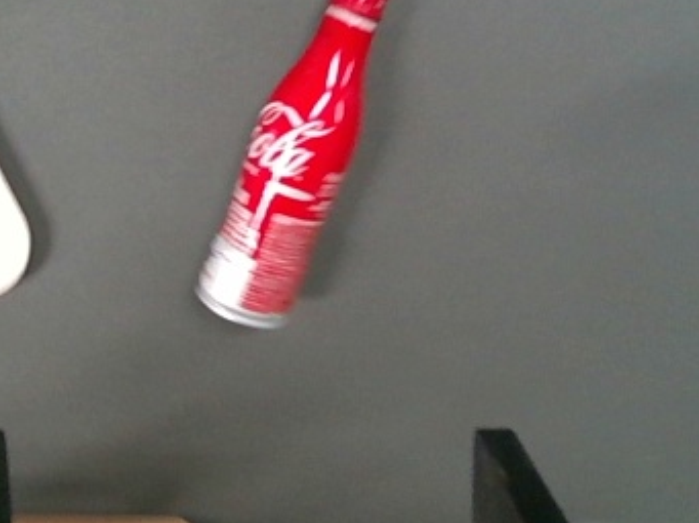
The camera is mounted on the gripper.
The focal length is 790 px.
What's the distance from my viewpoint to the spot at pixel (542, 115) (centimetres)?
It's about 42.0 centimetres away.
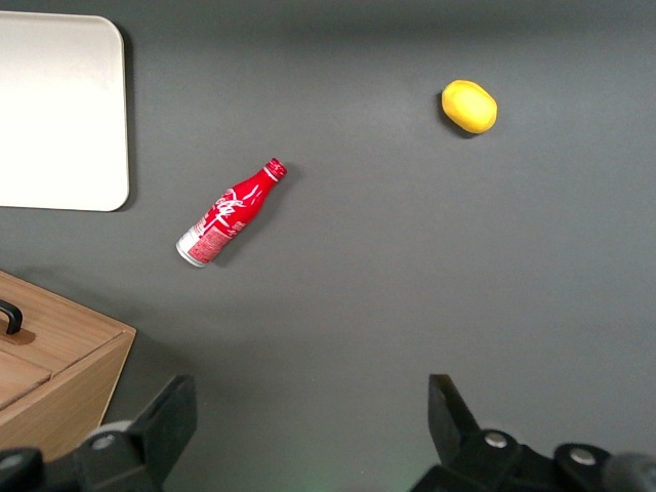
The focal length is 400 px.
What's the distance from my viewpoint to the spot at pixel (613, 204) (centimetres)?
It's about 56.8 centimetres away.
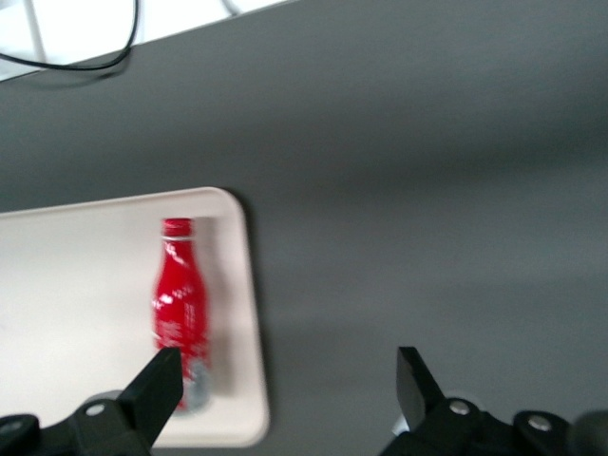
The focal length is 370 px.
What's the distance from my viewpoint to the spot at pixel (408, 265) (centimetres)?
It's about 33.9 centimetres away.
